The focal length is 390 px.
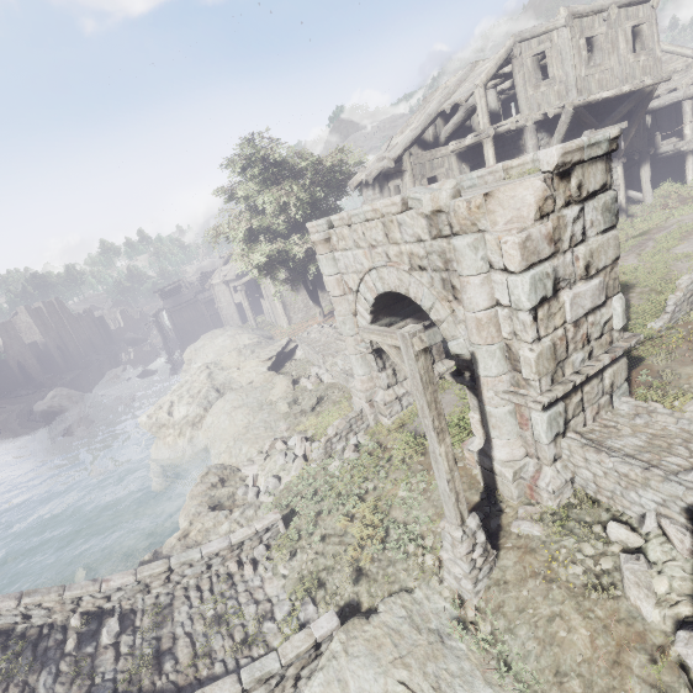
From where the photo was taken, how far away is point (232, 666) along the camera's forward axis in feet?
25.0

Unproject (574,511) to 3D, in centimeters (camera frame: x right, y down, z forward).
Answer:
(409, 296, 692)

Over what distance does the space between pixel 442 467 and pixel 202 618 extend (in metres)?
6.78

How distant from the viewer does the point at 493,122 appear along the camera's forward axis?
2160cm

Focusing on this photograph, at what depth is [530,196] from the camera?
5.98 meters

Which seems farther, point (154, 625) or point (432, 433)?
point (154, 625)

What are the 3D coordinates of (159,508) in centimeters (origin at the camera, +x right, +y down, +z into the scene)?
(-894, 780, 1898)

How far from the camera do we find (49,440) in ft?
113

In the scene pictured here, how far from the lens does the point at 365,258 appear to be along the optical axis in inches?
390

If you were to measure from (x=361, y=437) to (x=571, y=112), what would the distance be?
14.6 meters

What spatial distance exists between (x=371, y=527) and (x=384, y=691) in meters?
3.45

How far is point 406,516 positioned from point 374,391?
436cm

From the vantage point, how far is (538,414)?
267 inches

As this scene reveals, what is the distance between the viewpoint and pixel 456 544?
21.7 ft

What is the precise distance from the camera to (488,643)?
6170 mm

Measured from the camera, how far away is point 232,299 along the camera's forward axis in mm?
48505

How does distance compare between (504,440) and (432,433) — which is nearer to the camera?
(432,433)

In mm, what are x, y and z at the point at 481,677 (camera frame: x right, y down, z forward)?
(2070, 5068, 5875)

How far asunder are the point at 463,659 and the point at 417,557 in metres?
1.92

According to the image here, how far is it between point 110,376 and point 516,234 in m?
58.5

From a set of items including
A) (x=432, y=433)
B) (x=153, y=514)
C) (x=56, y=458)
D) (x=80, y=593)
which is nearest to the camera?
(x=432, y=433)

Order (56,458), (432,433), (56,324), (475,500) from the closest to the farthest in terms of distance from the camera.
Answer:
(432,433) < (475,500) < (56,458) < (56,324)

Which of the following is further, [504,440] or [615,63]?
[615,63]
